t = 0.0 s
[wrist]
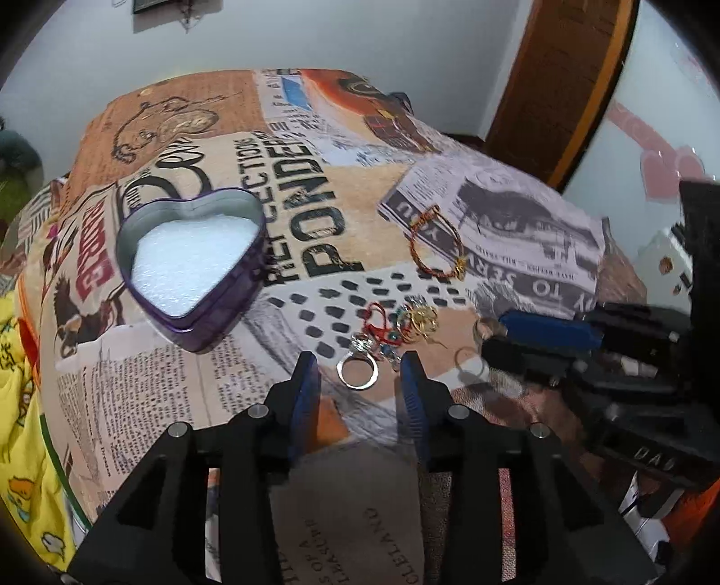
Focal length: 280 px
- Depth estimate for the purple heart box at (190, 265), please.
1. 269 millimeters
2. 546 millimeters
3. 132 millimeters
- 3
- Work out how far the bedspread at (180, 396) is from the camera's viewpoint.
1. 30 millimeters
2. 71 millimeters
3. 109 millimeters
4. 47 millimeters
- 3
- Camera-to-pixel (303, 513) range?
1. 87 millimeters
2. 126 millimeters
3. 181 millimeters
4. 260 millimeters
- 1
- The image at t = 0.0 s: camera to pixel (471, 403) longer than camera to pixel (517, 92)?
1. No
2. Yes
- 1
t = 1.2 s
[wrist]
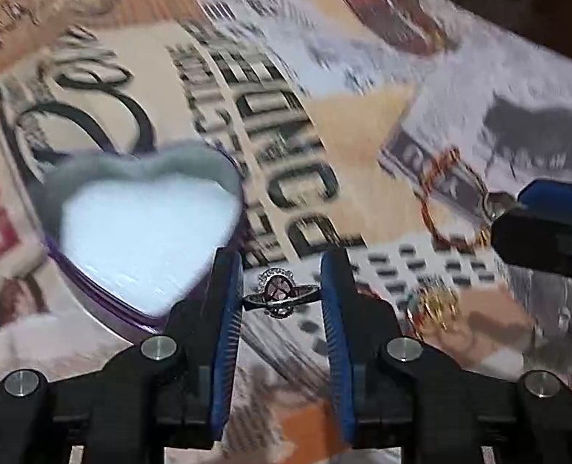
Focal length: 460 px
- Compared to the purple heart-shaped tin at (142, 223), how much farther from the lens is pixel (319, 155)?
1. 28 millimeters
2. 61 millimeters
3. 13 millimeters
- 2
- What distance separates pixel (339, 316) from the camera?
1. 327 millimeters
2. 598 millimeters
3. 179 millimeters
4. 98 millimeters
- 4
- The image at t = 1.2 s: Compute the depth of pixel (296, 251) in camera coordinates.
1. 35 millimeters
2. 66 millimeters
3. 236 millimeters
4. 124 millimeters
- 3
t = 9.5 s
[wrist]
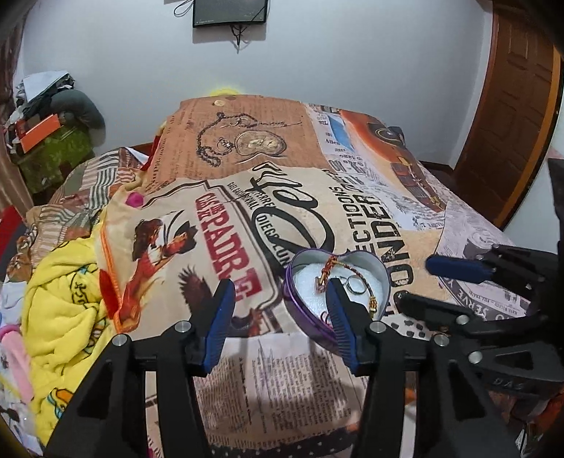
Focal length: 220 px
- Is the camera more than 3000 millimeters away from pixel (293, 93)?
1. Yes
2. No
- 2
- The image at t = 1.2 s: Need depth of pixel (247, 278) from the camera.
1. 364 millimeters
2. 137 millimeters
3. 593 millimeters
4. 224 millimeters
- 4
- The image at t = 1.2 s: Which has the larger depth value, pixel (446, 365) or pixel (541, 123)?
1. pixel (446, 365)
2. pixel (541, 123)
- 2
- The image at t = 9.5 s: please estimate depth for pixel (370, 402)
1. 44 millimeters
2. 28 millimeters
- 1
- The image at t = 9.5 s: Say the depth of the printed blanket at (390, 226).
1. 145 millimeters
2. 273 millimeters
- 2
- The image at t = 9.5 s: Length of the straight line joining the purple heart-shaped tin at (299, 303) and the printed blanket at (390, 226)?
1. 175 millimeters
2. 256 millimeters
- 1
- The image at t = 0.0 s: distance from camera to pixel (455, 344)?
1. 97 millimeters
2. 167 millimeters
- 2
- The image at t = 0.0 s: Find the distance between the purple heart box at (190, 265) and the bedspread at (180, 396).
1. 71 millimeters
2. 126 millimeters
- 1
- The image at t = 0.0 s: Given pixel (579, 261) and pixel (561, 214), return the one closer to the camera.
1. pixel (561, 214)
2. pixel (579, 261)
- 2
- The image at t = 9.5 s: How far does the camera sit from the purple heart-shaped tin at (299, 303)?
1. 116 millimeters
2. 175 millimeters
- 2
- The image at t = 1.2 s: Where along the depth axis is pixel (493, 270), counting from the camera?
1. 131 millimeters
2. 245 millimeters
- 2
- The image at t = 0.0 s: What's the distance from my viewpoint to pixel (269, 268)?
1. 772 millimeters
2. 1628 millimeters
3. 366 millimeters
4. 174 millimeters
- 4
